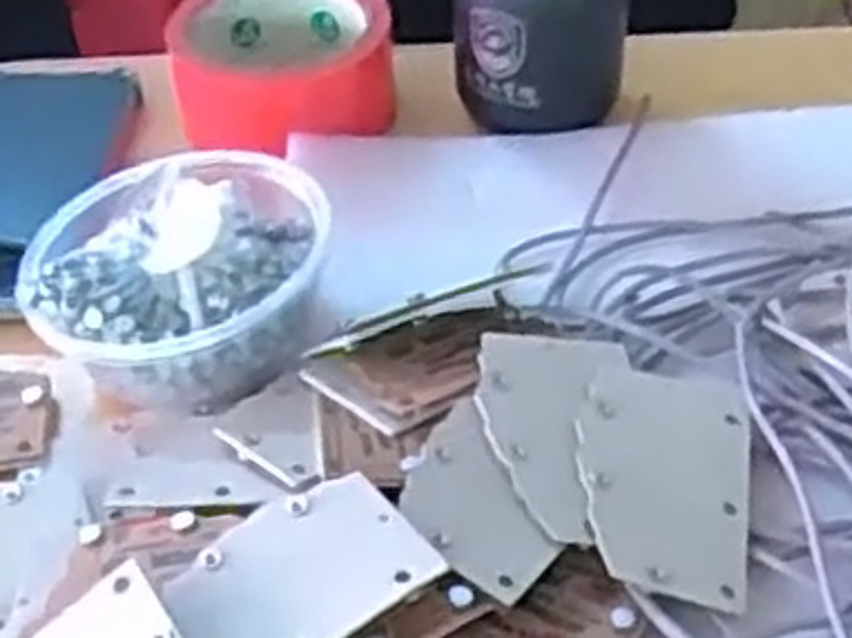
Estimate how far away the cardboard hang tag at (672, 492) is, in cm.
44.3
